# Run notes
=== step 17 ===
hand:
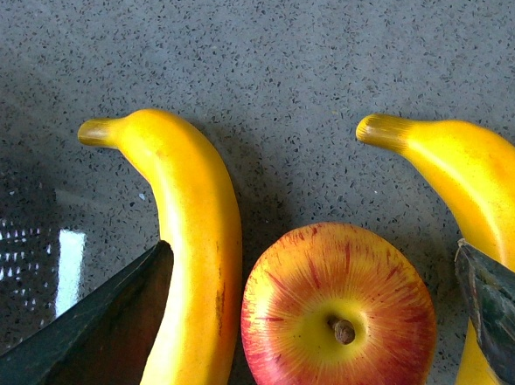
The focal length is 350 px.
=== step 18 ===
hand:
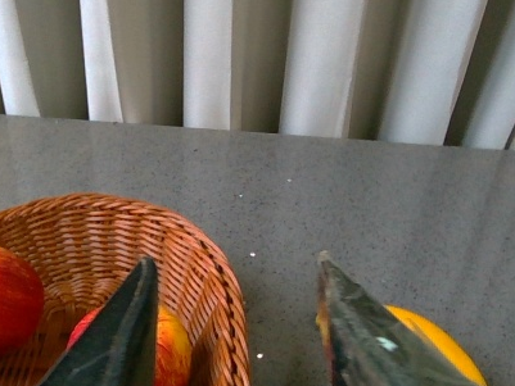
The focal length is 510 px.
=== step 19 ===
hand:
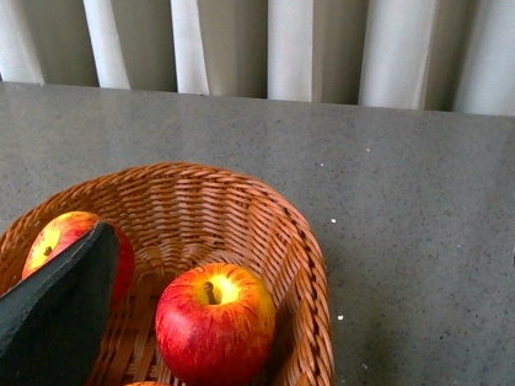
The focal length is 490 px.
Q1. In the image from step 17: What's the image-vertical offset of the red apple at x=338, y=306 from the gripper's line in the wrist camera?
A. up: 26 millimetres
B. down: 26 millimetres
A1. B. down: 26 millimetres

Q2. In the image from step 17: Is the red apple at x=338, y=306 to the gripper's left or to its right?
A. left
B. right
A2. B. right

